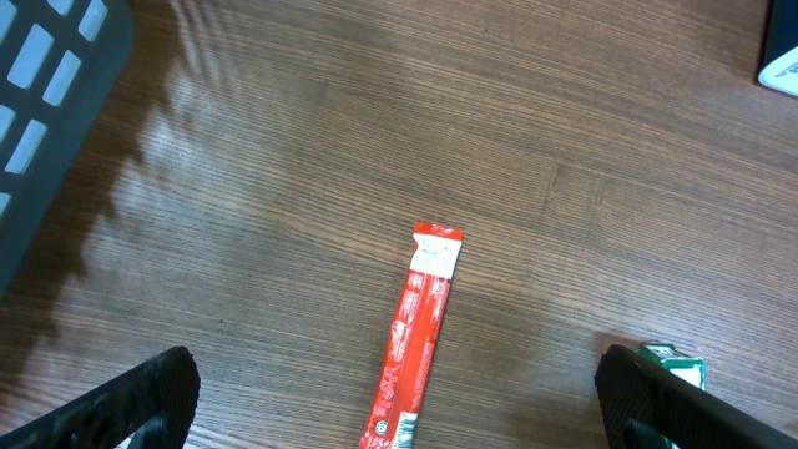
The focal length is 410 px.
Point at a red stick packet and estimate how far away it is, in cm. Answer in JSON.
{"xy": [439, 241], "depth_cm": 25.3}
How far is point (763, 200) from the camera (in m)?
0.298
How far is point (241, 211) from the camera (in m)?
0.248
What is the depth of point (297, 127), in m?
0.257
